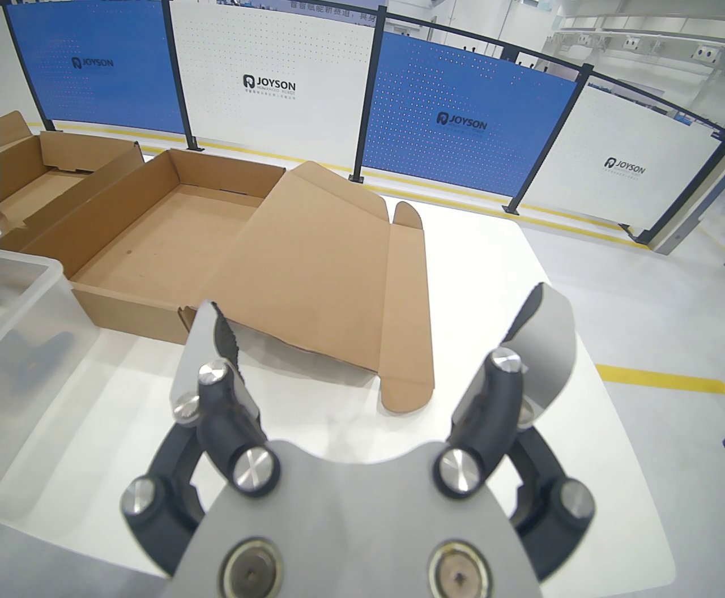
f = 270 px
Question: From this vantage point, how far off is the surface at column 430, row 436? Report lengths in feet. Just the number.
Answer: 0.9

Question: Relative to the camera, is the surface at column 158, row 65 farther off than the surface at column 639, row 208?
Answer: no

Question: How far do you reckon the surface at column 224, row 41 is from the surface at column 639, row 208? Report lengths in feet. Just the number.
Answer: 12.5

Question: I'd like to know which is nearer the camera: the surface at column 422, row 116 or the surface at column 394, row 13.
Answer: surface at column 394, row 13

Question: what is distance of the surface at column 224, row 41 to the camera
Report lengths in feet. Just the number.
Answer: 6.0

